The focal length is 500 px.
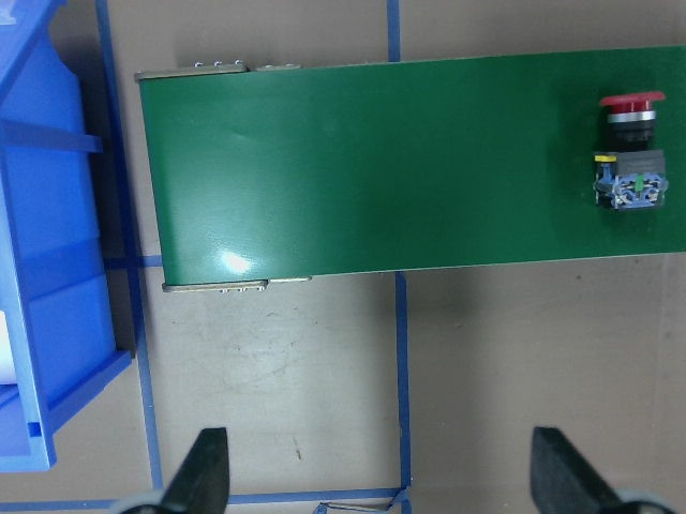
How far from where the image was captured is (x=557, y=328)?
454 millimetres

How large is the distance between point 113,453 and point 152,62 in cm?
36.1

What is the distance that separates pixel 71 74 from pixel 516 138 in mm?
352

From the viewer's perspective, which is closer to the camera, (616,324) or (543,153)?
(543,153)

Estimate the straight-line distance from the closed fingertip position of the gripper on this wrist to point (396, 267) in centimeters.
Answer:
22.1

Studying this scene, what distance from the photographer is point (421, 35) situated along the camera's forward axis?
1.351 feet

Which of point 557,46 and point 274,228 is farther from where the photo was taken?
point 557,46

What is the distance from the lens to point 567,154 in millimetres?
362

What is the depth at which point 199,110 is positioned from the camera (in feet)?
1.166

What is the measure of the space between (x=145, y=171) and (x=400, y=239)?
231 millimetres

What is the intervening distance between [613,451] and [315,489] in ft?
0.947

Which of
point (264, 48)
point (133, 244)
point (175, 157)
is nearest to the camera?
point (175, 157)

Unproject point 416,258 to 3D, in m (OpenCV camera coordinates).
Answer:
(0.053, 0.000, 0.372)

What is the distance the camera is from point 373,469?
18.81 inches

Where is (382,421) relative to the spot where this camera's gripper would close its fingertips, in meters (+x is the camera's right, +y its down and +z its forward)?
(0.022, 0.096, 0.309)

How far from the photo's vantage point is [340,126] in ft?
1.175

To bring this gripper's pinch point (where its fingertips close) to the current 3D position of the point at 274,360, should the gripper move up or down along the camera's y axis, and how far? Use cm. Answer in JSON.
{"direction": "down", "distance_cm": 3.6}

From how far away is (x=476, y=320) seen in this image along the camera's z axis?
17.85 inches

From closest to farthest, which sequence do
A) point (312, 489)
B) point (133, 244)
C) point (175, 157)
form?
1. point (175, 157)
2. point (133, 244)
3. point (312, 489)

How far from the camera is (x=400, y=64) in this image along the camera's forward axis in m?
0.351

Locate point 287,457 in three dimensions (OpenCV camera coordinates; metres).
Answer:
(-0.055, 0.190, 0.475)

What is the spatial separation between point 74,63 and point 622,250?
1.522 feet

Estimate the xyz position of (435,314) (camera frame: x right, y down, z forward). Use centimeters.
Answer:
(8.2, 5.0, 45.2)

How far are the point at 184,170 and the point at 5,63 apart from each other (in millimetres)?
124

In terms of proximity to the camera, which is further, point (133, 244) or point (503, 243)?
point (133, 244)

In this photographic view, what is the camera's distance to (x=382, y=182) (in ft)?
1.196

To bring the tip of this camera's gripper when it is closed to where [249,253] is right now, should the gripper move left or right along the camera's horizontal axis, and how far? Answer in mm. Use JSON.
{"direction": "left", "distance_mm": 85}
